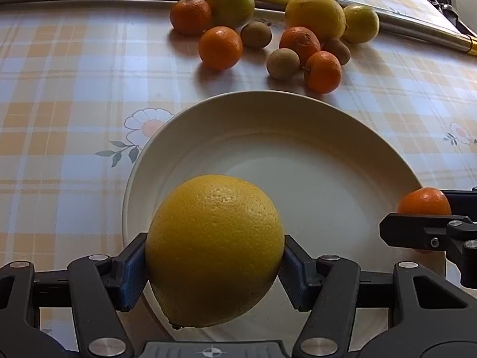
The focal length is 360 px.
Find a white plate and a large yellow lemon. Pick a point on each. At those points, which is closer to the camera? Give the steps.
White plate: pixel (267, 115), depth ~ 24.6 cm
Large yellow lemon: pixel (214, 249), depth ~ 11.0 cm
Comparison: 11.0 < 24.6
Answer: large yellow lemon
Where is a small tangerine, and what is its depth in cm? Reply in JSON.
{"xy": [423, 201], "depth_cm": 18.0}
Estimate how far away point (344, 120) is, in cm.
24.6
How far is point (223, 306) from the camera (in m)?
0.113
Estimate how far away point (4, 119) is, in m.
0.223
